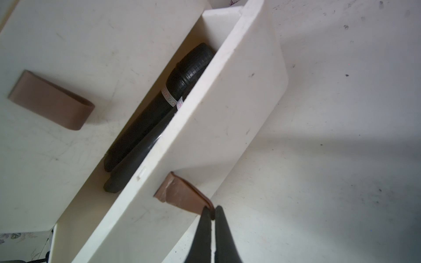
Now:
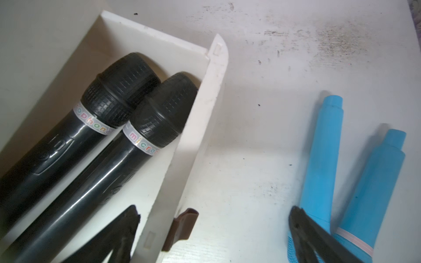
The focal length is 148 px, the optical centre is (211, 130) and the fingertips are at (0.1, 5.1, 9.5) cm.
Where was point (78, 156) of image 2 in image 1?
[156, 122]
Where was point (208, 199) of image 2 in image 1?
[269, 191]
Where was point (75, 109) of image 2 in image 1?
[162, 90]
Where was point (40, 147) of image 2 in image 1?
[140, 117]
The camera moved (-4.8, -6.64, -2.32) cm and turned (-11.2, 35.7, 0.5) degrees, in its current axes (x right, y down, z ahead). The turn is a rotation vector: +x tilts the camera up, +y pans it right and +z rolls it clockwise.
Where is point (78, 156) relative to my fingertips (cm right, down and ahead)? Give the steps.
In image 1: (156, 122)
Lens distortion: small
With the camera's turn undone = (156, 122) rotated by (11.2, -35.7, -0.5) degrees = (-18, 76)
Shift in x = -18 − 78 = -96 px
Pixels from centre = -18 − 211 = -229 px
Depth = (focal length × move right − pixels from centre × move ahead) / shift = (148 × (-4.8) − (-229) × (-2.32)) / (-96) = (-710.4 − 531.28) / (-96) = -1241.68 / (-96) = 12.9 cm
Right of the camera ≈ -11.7 cm
Down from the camera ≈ 2.1 cm
From the fingertips = (right, down, depth) − fingertips = (-11.7, 2.1, 12.9) − (0.1, 5.1, 9.5) = (-11.8, -3.0, 3.4) cm
Is that point where the fingertips would close? no
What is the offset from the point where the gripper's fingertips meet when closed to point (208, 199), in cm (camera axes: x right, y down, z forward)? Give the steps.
In image 1: (269, 191)
Lens distortion: small
With the camera's turn undone = (269, 191) rotated by (11.2, -35.7, -0.5) degrees = (173, 157)
Shift in y = 157 − 199 = -42 px
Pixels from centre = 157 − 130 = 27 px
Depth = (focal length × move down − pixels from centre × move ahead) / shift = (148 × (-6.64) − 27 × (-2.32)) / (-42) = (-982.72 − (-62.64)) / (-42) = -920.08 / (-42) = 21.9 cm
Right of the camera ≈ -0.4 cm
Down from the camera ≈ 9.6 cm
From the fingertips = (right, down, depth) − fingertips = (-0.4, 9.6, 21.9) − (0.1, 5.1, 9.5) = (-0.5, 4.5, 12.4) cm
Is that point where the fingertips would close? no
